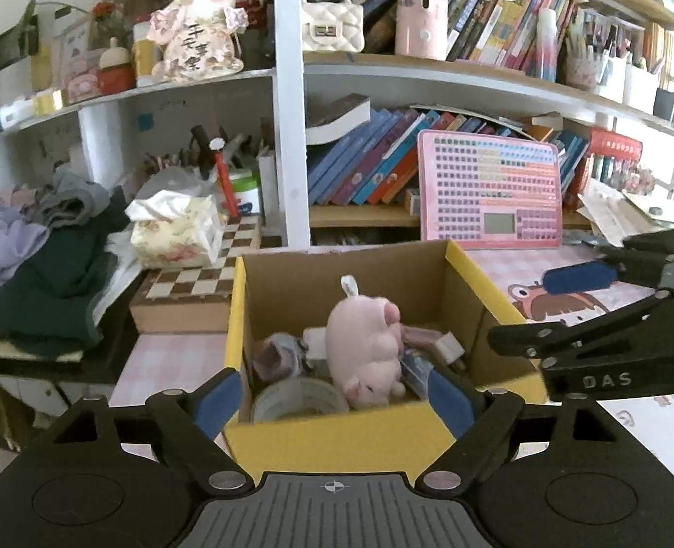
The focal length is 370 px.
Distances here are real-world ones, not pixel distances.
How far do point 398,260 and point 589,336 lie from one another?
0.914 ft

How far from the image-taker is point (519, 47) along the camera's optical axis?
55.8cm

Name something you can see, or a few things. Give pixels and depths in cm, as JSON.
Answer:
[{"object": "cardboard box", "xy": [325, 431], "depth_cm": 20.6}]

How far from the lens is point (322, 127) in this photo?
0.588 metres

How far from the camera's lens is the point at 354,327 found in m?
0.322

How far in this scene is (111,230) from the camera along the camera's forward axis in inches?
20.36

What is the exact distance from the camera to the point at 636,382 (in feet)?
0.313

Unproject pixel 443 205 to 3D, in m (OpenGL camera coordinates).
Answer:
(0.189, 0.123, -0.629)

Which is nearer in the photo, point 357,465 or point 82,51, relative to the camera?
point 357,465

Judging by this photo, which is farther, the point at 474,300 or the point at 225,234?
the point at 225,234

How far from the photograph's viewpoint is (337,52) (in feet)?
1.656

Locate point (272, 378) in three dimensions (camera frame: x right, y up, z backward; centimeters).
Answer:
(-6.1, -9.9, -33.6)

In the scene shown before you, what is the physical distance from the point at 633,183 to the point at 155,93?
1200mm

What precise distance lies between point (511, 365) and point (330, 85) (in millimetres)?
712

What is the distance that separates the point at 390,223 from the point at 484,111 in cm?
41.6

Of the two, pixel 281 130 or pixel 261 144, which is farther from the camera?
pixel 261 144

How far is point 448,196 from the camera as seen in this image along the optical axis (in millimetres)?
628

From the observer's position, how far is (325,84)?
759mm
